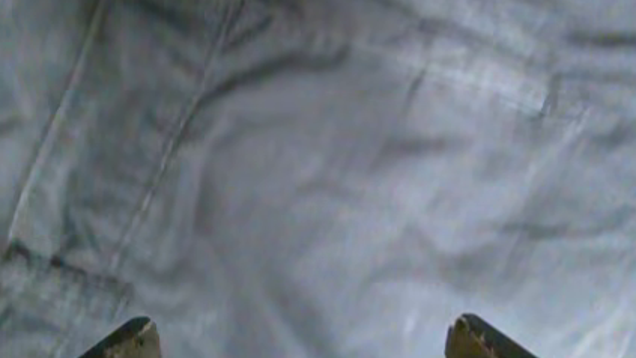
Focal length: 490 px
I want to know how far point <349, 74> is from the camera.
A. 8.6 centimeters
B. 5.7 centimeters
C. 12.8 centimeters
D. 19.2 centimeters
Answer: D.
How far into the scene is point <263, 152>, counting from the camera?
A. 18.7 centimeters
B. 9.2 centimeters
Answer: A.
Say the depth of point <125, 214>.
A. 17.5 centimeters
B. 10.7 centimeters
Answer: A.
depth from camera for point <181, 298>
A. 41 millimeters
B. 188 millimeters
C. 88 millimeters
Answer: B.
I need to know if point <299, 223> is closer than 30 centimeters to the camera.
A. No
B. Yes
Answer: B.
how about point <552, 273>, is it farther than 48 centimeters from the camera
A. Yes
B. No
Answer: B.
